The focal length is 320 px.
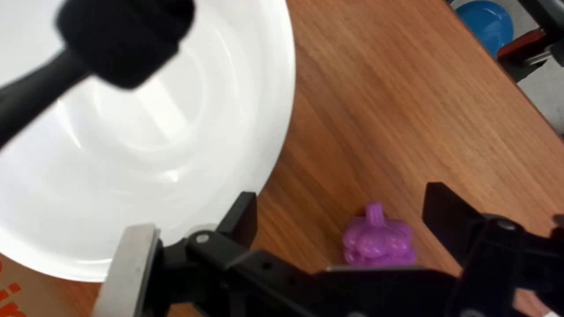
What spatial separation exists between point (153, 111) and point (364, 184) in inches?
6.13

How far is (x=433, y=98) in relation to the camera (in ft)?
0.706

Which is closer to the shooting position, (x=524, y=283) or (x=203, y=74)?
(x=524, y=283)

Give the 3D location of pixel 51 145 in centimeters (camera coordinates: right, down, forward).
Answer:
(-15.1, -0.9, 21.2)

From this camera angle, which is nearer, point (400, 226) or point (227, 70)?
point (400, 226)

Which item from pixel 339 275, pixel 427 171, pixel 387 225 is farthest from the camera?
pixel 427 171

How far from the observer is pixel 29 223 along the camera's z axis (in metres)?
0.176

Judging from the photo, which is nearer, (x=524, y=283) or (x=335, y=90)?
(x=524, y=283)

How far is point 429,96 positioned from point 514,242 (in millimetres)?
134

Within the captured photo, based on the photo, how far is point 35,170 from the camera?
0.198m

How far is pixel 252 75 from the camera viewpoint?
19.0cm

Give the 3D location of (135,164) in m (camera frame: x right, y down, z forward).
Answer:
(-0.101, 0.003, 0.223)

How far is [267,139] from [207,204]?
0.055 m

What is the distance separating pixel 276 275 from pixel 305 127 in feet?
0.490

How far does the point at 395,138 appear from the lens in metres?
0.218

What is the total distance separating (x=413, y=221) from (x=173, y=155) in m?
0.171

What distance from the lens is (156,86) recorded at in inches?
8.95

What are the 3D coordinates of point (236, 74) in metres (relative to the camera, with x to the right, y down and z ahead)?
(-0.030, -0.056, 0.213)

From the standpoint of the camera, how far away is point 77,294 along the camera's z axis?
0.800ft

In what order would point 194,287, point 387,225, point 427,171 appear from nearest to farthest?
point 194,287 → point 387,225 → point 427,171

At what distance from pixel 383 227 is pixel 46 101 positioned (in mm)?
170

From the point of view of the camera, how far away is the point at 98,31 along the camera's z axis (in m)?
0.086

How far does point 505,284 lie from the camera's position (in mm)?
80
